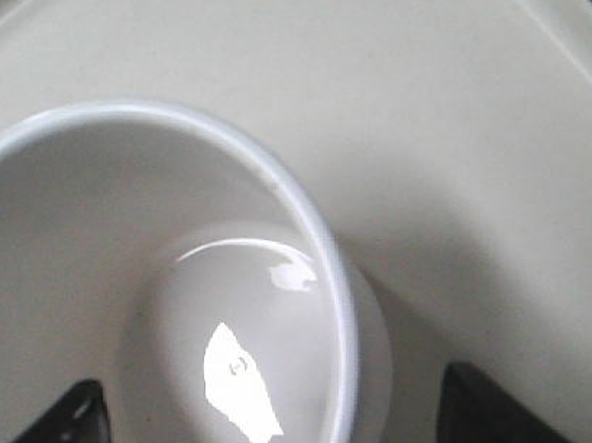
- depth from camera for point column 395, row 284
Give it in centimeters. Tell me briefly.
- Along the camera's viewing axis, point column 395, row 284 is 20.0 cm out.
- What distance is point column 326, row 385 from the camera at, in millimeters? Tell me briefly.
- Relative to the camera, point column 326, row 385 sits at a depth of 197 mm.
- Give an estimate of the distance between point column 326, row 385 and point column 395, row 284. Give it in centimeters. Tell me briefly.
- distance from point column 326, row 385 to point column 395, row 284 is roughly 3.4 cm
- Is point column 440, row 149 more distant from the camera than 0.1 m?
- yes
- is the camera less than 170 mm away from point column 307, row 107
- no
